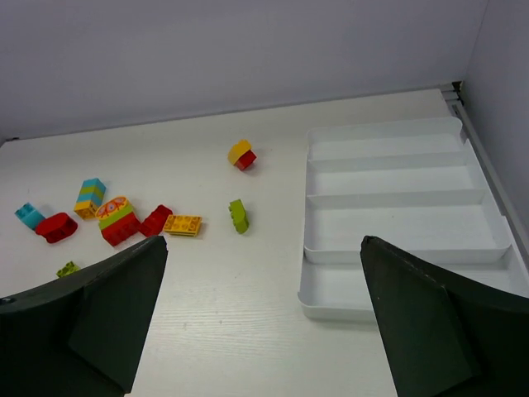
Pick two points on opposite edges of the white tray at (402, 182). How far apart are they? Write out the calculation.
True size ≈ 27.0 cm
Edge pixels: (305, 228), (498, 211)
Size in the image = √((498 − 305)² + (228 − 211)²) = 194 px
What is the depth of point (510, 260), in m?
0.413
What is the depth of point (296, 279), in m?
0.469
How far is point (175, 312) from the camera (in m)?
0.473
